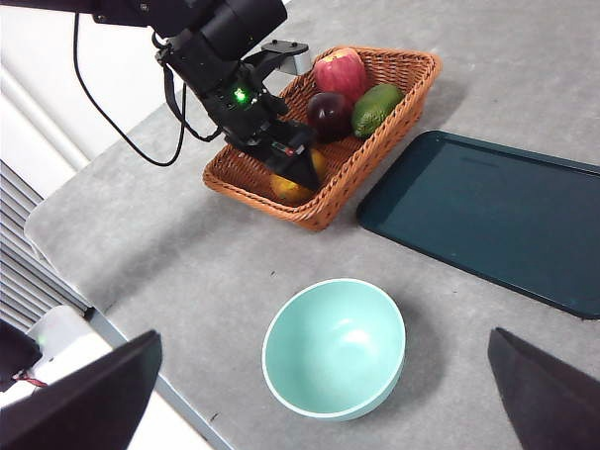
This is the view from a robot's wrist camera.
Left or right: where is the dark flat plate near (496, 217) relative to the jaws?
Right
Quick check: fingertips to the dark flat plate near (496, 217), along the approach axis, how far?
Approximately 322 millimetres
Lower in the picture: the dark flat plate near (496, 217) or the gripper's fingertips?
The gripper's fingertips
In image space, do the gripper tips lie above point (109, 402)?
Yes
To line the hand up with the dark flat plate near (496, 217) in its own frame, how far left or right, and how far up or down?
Right: 172 millimetres and down: 73 millimetres
